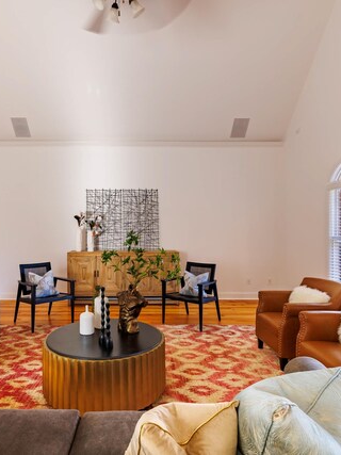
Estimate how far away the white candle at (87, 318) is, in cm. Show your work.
Edges: (85, 305), (87, 335)
True size ≈ 26.0 cm
Size in the image = √((87 - 85)² + (335 - 305)²) = 30 px
Focal length ≈ 320 px
Distance = focal length × true size / size in the image = 320 × 26.0 / 30 = 277.3 cm
